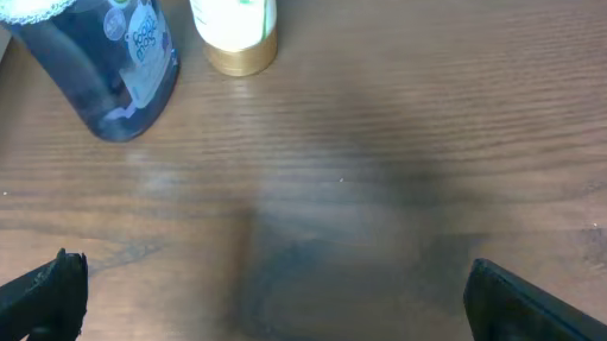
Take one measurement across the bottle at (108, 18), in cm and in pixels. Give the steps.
Real size ≈ 6.7 cm
Edges: (27, 47), (157, 2)
Size in pixels = √((157 − 27)² + (47 − 2)²) = 138 px
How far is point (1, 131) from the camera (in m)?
0.23
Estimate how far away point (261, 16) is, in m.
0.21
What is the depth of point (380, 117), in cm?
22.2
